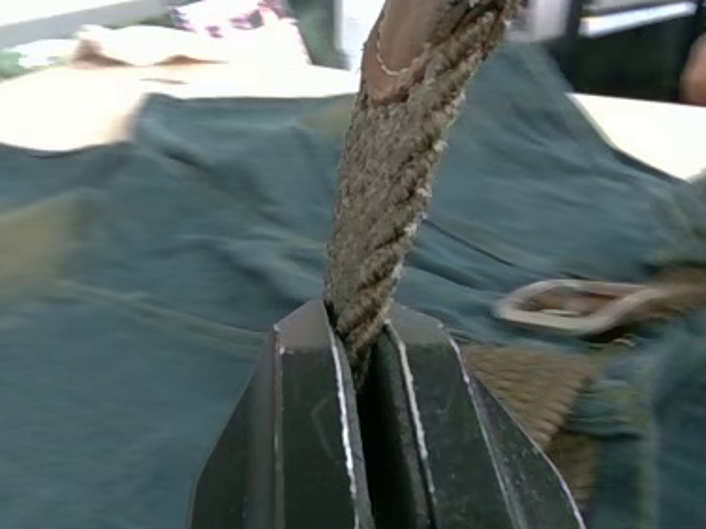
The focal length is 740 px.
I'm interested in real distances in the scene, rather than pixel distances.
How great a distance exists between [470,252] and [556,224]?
6.0cm

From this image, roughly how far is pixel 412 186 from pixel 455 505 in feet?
0.10

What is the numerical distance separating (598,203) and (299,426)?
0.37 m

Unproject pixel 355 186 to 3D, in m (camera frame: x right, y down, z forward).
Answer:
(0.000, -0.009, 0.087)

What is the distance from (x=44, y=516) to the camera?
0.20 meters

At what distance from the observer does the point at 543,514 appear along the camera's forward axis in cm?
6.6

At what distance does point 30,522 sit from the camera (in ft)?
0.64

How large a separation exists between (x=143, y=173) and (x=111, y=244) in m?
0.08

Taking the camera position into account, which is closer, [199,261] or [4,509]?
[4,509]

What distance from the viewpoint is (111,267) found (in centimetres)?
32.2

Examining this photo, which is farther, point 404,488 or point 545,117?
point 545,117

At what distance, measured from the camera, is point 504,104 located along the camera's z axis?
1.701 feet

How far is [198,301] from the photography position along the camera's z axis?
29.9cm

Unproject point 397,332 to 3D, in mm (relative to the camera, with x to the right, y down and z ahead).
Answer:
(5, 7, 80)

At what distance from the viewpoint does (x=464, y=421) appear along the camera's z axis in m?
0.07

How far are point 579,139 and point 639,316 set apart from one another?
24.2 centimetres

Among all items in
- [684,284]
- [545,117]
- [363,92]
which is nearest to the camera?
[363,92]

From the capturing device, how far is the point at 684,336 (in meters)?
0.26

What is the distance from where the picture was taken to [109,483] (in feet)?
0.69

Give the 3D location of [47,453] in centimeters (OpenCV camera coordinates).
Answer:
(-9.5, 5.9, 22.1)

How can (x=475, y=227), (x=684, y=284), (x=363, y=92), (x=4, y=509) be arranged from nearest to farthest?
(x=363, y=92) → (x=4, y=509) → (x=684, y=284) → (x=475, y=227)

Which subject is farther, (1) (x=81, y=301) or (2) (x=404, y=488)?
(1) (x=81, y=301)
